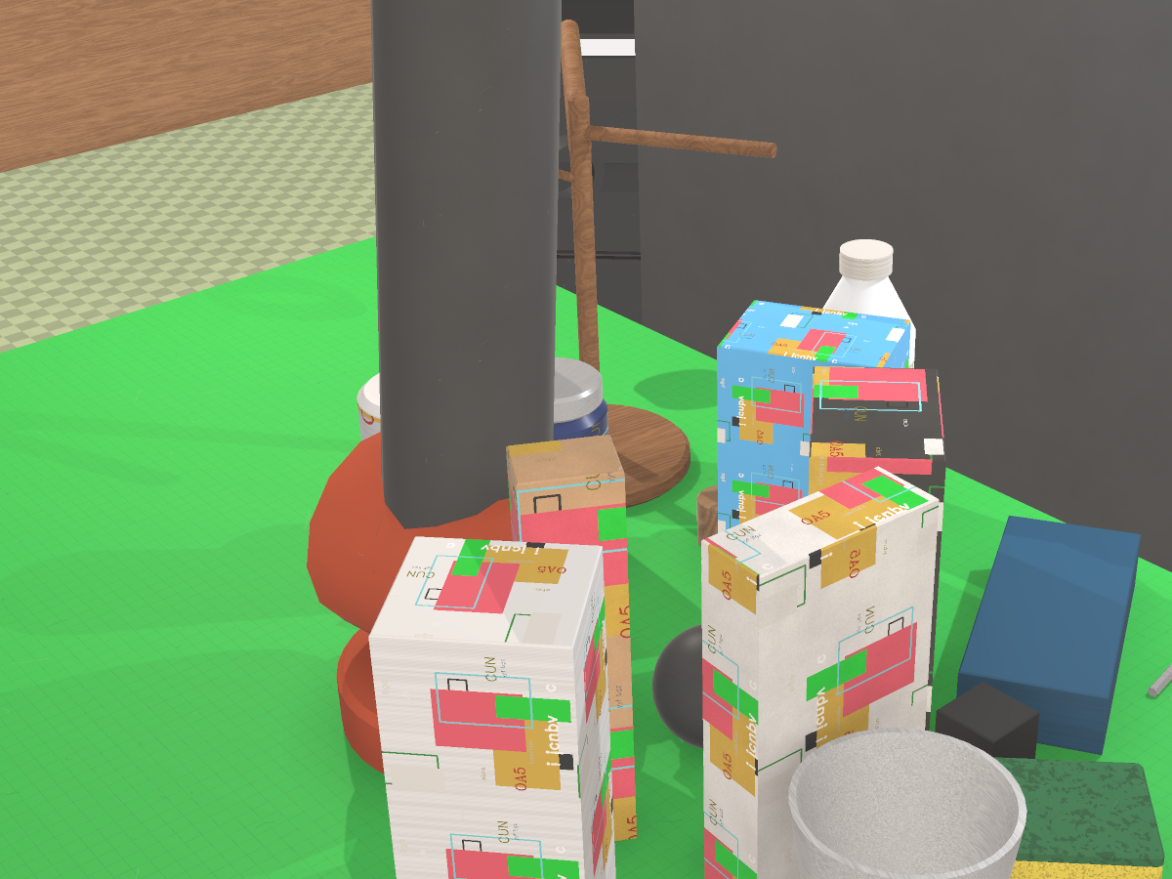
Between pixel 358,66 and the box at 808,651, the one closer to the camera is the box at 808,651.
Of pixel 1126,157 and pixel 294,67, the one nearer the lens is pixel 1126,157.
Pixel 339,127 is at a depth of 418 centimetres.
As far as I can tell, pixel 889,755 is 74 centimetres from the camera.
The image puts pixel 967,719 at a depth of 85 centimetres.
